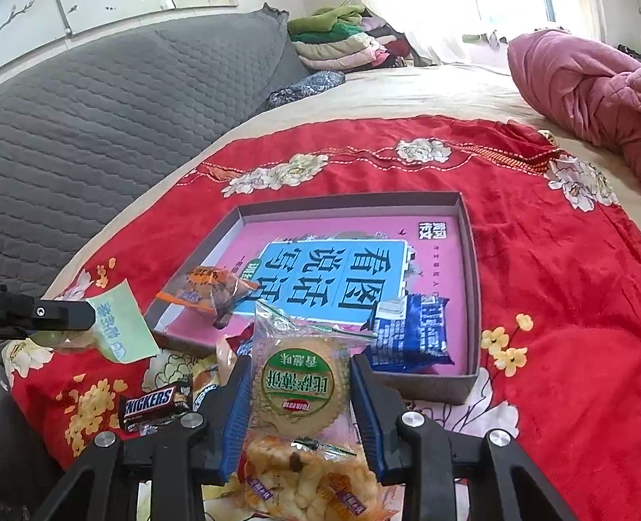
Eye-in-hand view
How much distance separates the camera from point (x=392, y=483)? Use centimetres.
6.2
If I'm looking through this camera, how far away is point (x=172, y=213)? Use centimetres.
52.6
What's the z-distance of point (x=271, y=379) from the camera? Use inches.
3.9
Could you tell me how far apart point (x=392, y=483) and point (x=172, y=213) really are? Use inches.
22.7
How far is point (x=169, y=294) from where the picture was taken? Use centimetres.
26.4
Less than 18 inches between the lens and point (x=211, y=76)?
No.
